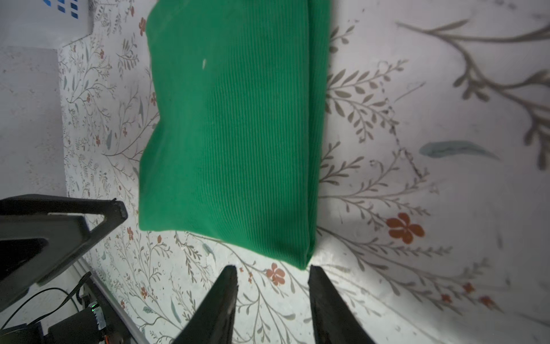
Query: If the robot picked up the white basket at pixel x=50, y=22, would it need to carry it left or right to reach the green fabric at pixel x=232, y=156?
Result: right
Query: From the green fabric at pixel x=232, y=156, which vertical direction in the image leads to the white basket at pixel x=50, y=22? Say up or down.
Result: up
Query: Measured from the camera, is the green fabric at pixel x=232, y=156 farther or closer than the white basket at pixel x=50, y=22?
Result: closer
